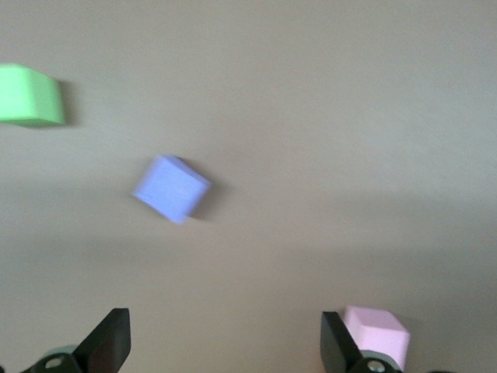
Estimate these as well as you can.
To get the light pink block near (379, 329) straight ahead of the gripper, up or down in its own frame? It's down in the gripper's frame.
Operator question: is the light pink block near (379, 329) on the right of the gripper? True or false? true
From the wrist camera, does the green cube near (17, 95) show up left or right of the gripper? I'd say left.
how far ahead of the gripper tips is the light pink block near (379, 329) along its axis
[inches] About 9.1 in along the axis.
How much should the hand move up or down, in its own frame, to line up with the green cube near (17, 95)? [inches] Move the gripper 6.7 in up.
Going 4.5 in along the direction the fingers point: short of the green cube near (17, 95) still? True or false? true
